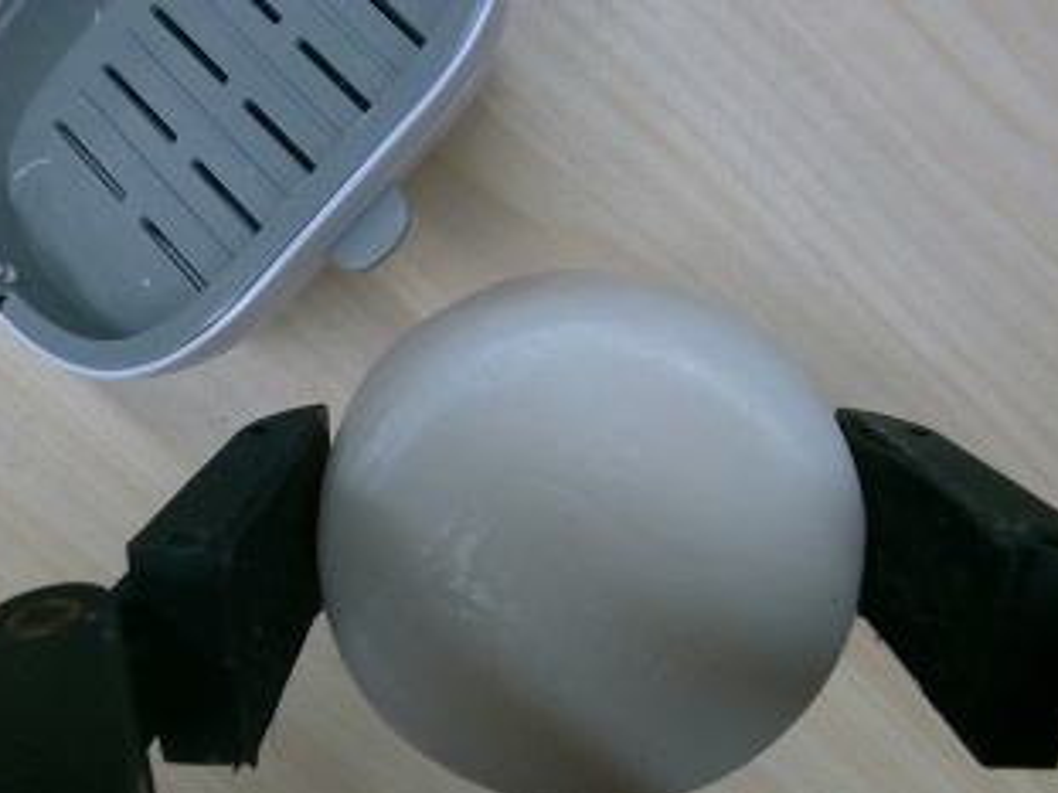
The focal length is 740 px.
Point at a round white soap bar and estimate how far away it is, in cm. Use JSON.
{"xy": [593, 498], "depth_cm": 7.8}
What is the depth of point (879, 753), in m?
0.21
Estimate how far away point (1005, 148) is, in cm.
18.4
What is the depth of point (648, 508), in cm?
7.8
